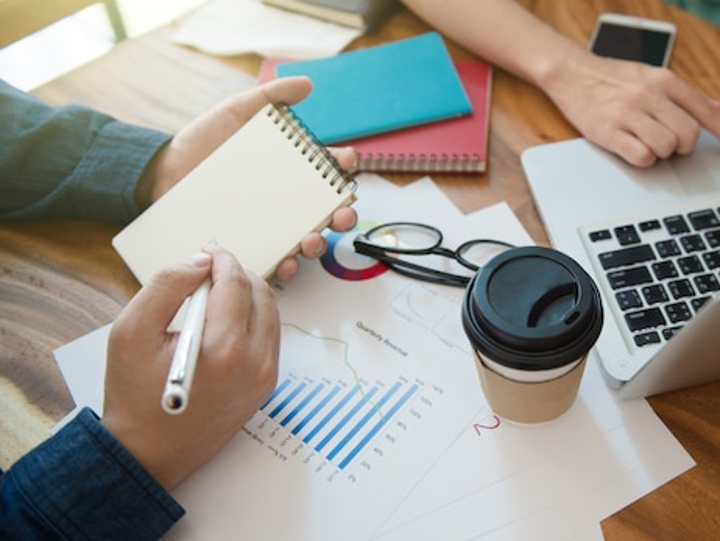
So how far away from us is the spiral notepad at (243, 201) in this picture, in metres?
Approx. 0.708m.
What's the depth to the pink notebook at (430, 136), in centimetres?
Approx. 80.4cm.
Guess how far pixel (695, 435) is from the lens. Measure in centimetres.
Approx. 64.6cm.
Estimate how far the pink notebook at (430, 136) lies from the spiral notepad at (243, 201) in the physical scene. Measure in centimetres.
Approx. 16.4cm.
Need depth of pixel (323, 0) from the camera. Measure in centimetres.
Approx. 91.2cm.
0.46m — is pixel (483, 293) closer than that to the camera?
No.
